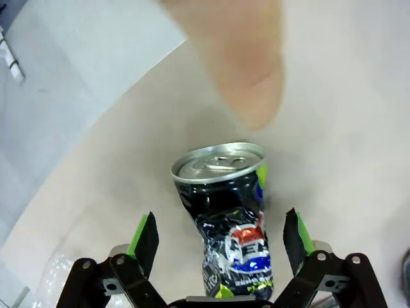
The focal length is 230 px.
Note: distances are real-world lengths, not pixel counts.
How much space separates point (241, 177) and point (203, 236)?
0.040m

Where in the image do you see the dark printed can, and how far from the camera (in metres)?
(224, 193), 0.113 metres

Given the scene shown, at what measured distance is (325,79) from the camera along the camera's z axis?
0.407ft

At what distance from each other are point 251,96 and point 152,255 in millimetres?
107

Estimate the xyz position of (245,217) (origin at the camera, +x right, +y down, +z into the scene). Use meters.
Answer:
(0.020, 0.031, 0.117)

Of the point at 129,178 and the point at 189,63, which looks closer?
the point at 189,63

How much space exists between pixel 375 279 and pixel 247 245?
0.227 ft

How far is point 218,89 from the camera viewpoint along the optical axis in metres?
0.130

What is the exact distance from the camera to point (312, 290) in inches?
2.76

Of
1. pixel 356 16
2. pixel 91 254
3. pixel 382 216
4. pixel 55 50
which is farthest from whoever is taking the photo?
pixel 55 50

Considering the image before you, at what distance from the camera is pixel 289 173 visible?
14.6cm

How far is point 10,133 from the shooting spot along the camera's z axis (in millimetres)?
698

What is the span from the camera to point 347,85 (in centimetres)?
12.4

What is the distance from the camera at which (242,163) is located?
12.2 cm

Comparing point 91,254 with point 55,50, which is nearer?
point 91,254

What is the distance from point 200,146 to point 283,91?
0.061m

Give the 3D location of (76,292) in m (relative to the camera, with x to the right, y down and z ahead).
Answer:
(-0.051, 0.053, 0.070)

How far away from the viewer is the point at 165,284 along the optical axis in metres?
0.189
